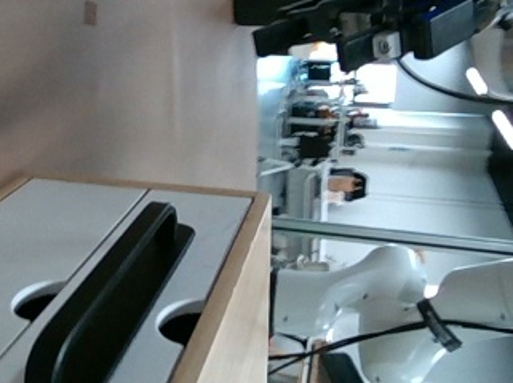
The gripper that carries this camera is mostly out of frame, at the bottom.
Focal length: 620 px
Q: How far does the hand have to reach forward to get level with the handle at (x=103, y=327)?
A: 13.0 centimetres.
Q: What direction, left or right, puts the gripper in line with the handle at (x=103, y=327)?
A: Left.
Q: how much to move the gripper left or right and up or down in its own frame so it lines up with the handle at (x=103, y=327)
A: Left 2.6 centimetres; down 4.2 centimetres.
